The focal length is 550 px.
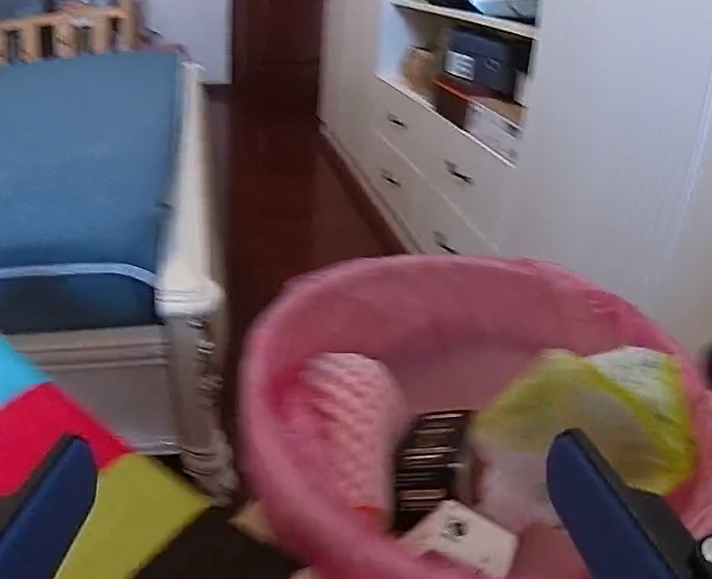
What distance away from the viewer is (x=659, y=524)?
0.07m

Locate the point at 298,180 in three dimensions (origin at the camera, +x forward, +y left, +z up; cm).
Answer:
(241.7, 25.6, 48.7)

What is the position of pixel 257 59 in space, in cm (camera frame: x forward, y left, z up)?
(340.1, 63.9, 153.5)

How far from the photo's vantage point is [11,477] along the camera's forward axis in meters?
0.18

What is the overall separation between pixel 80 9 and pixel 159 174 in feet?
7.67

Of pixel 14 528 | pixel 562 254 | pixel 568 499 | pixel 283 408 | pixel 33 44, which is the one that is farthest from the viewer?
pixel 33 44

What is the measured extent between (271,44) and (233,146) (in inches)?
42.07

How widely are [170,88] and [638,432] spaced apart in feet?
4.60

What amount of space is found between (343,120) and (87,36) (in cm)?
150.1

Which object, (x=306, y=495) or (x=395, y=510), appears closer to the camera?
(x=306, y=495)

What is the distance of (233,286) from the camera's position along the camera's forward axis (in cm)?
166.1

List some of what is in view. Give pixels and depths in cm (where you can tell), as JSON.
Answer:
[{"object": "yellow-green plastic bag", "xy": [593, 421]}, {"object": "pink bag", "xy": [276, 341], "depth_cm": 24.2}, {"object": "dark packet", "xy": [432, 466], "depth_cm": 26.3}, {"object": "white box", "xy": [459, 537], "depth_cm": 23.1}, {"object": "pink foam net", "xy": [343, 403]}]

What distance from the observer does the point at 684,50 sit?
623mm

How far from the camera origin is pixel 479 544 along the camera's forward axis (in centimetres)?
22.7

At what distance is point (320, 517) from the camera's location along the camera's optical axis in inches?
6.47

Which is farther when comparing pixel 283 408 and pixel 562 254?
pixel 562 254

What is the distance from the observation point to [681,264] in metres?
0.69

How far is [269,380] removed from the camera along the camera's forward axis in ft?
0.72
